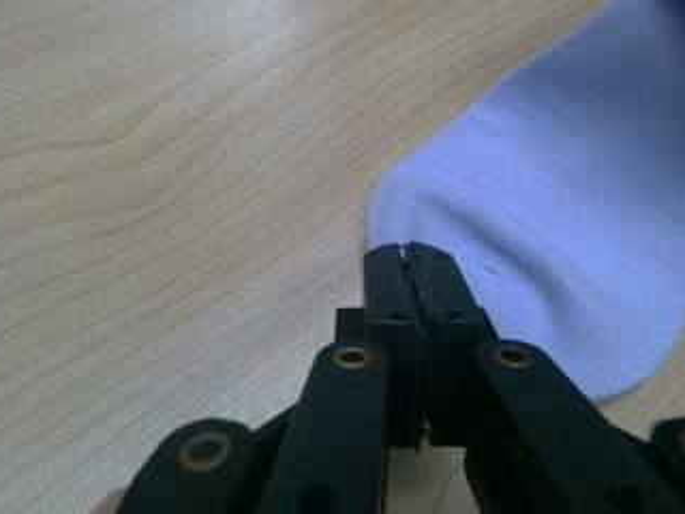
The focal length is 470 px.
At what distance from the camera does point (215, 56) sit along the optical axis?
15.2cm

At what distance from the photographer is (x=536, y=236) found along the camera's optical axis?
10.4cm

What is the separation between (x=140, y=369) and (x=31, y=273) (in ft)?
0.123

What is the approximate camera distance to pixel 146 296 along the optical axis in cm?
11.1

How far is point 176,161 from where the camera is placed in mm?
130

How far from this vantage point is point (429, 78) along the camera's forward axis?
0.154m

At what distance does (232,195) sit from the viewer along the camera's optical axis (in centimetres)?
12.6

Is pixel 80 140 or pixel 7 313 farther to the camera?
pixel 80 140

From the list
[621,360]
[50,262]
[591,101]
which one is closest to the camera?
[621,360]

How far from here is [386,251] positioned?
3.81 inches

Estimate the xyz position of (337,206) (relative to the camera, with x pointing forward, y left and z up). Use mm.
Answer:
(127, 1, 14)

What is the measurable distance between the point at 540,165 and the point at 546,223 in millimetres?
22

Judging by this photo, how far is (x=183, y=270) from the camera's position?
115mm

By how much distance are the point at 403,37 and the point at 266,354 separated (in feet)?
0.397

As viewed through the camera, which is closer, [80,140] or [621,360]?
[621,360]

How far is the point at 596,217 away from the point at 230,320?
0.306ft

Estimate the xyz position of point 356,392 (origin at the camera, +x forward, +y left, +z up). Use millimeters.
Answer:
(63, -2, -18)
